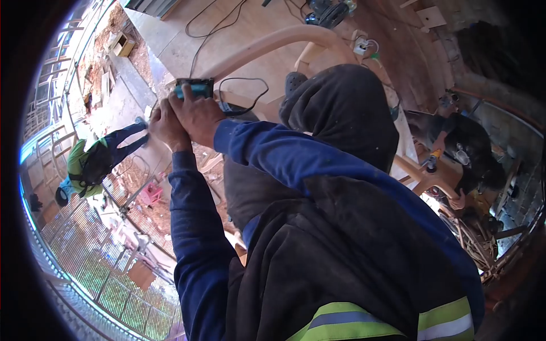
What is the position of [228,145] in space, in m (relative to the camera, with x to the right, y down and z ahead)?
(-0.100, -0.046, 0.278)

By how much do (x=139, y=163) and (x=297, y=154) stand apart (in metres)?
2.624

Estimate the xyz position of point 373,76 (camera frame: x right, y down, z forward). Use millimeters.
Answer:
(177, -201, 289)

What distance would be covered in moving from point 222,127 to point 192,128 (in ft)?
0.203

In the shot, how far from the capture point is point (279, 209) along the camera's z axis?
1.006ft

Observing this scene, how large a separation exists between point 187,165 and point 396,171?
1.420 meters

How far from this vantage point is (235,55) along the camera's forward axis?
13.18 inches

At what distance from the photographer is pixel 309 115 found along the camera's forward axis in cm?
47.5

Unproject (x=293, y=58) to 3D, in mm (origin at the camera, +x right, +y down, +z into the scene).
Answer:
(37, -727, 929)

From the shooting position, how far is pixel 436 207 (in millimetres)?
2013

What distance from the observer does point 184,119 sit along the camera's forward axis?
0.270 meters

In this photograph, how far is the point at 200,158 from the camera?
197.3 centimetres

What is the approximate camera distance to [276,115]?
727 millimetres

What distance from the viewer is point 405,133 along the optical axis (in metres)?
1.185

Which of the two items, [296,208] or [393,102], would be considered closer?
[296,208]

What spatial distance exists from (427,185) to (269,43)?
31.64 inches

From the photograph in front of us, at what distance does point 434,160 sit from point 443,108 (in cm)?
175.1

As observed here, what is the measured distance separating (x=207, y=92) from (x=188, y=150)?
0.149 m

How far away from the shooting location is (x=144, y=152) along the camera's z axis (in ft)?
5.699
